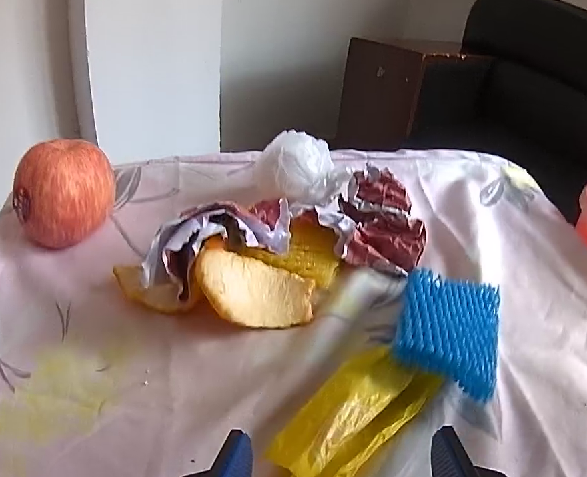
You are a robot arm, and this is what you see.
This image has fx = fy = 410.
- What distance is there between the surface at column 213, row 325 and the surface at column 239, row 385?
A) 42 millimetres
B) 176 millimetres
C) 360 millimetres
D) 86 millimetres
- A) 42 millimetres
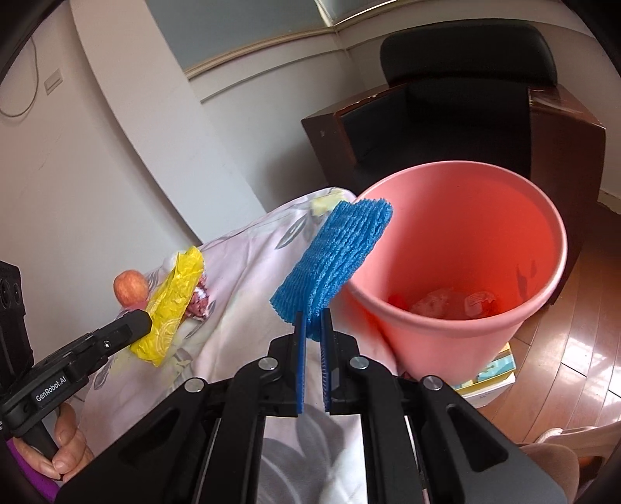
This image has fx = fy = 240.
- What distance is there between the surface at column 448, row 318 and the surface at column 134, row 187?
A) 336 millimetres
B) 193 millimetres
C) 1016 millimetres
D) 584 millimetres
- C) 1016 millimetres
